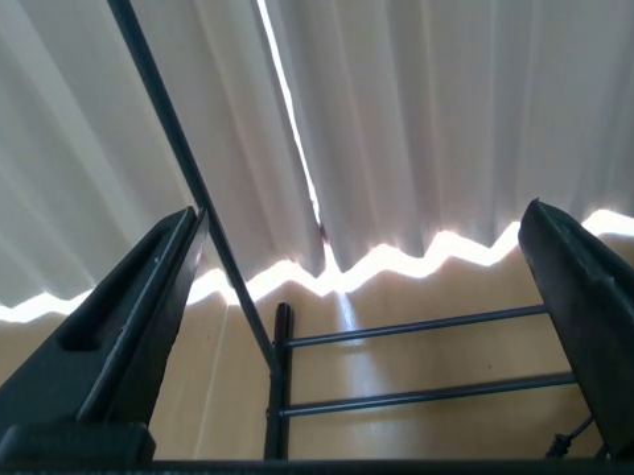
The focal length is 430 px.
Query: Say whether the point at [612, 409] sits closer to the lens than the point at [349, 250] does. Yes or no?
Result: yes
Query: In this picture, how far from the camera is the point at [52, 276]?
Result: roughly 1171 millimeters
Query: depth of the point at [341, 453]
Result: roughly 798 millimeters
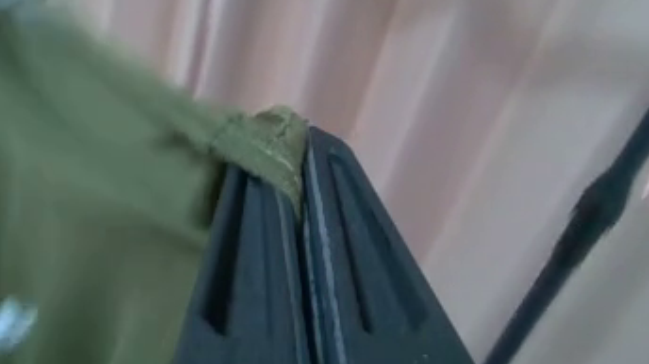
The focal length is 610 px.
Query: Say whether the point at [549, 346] sits closer to the lens than the point at [610, 112] does. Yes or no?
Result: no
Query: In this picture, how far from the camera is the point at [240, 57]?
Result: roughly 951 millimeters
Query: depth of the point at [493, 82]
Result: roughly 846 millimeters
